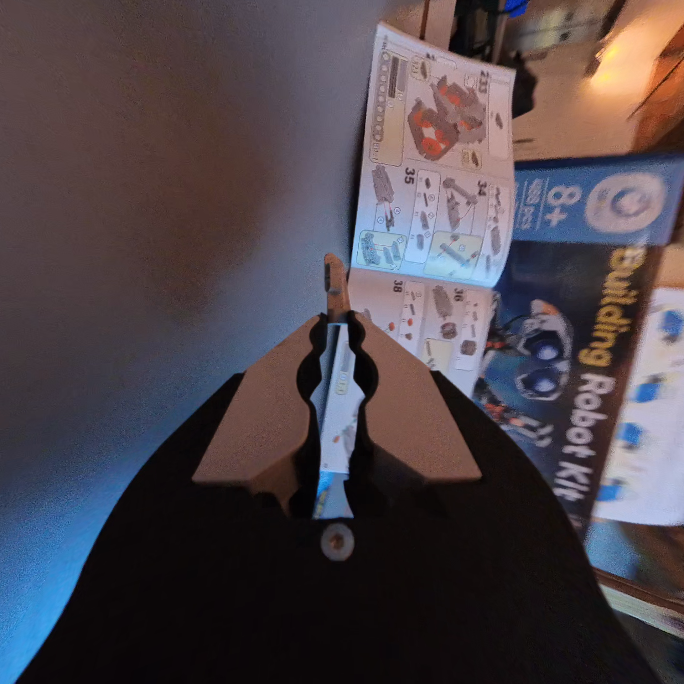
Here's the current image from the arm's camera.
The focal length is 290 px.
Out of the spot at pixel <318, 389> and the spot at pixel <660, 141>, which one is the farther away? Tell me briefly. Looks like the spot at pixel <660, 141>.
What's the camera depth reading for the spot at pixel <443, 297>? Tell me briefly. Around 24.6 centimeters.
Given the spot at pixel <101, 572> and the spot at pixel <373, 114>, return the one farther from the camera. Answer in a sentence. It's the spot at pixel <373, 114>.
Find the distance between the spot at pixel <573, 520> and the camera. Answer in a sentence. The camera is 23.1 centimeters from the spot at pixel <573, 520>.
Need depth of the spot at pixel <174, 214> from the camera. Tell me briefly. Looks like 10.0 centimeters.
